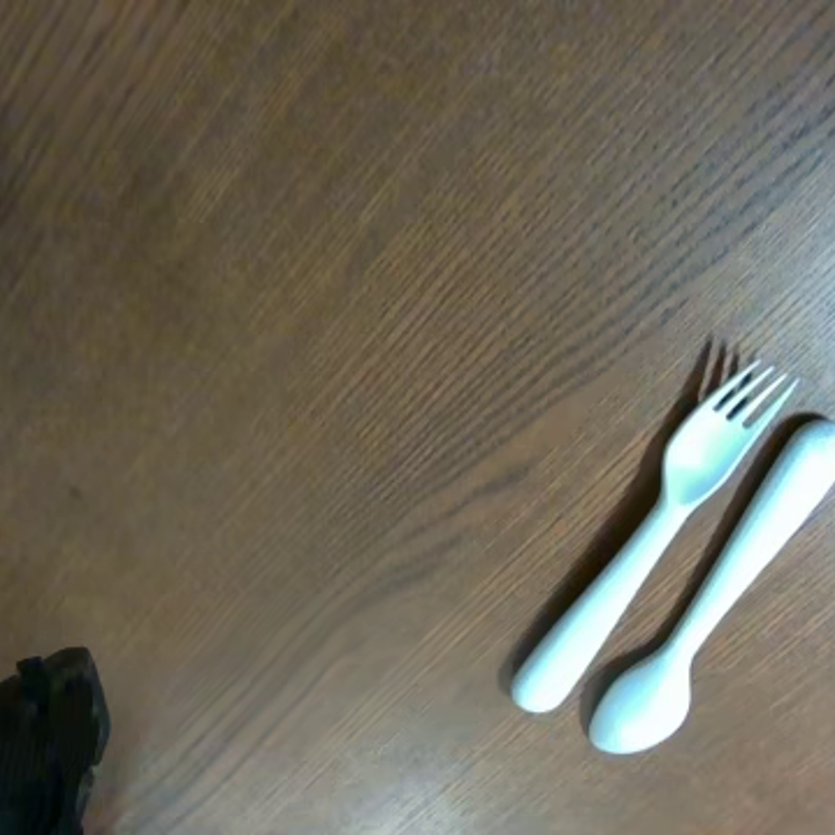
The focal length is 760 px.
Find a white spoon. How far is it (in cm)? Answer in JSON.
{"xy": [645, 699], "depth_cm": 29.1}
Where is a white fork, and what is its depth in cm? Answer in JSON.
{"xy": [713, 439], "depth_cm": 25.4}
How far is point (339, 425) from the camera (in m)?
0.259
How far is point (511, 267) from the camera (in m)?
0.239
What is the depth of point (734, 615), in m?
0.286
